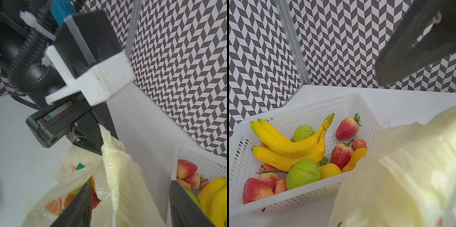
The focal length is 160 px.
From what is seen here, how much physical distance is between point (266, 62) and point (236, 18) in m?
0.14

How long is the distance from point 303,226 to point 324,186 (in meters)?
0.12

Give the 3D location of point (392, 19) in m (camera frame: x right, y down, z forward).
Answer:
(0.166, -0.284, 0.579)

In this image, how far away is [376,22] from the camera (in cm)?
60.0

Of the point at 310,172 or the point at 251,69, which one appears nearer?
the point at 310,172

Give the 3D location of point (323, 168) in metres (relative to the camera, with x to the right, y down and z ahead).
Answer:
(-0.039, 0.113, 0.335)

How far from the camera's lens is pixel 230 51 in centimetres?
50.3

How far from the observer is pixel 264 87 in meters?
0.62

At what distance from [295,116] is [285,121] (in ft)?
0.10

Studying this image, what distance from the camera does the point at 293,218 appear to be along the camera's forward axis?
1.058ft

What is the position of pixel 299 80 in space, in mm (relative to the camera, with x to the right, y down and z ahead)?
(-202, -140, 809)

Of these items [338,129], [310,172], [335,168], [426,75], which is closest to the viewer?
[310,172]

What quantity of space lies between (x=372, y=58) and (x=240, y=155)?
0.55 m

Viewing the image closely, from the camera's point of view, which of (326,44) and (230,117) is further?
(326,44)

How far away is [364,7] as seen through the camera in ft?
1.93

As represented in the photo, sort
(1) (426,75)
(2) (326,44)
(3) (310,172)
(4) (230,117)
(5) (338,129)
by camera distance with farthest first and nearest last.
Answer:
(2) (326,44)
(1) (426,75)
(4) (230,117)
(5) (338,129)
(3) (310,172)

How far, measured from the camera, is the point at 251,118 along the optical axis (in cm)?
43.5

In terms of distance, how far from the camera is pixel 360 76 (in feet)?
2.41

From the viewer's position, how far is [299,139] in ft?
1.36

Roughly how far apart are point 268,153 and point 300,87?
476 mm

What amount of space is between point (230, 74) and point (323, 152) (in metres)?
0.37

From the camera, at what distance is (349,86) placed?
0.78 metres

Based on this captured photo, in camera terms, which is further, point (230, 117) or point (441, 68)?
point (441, 68)
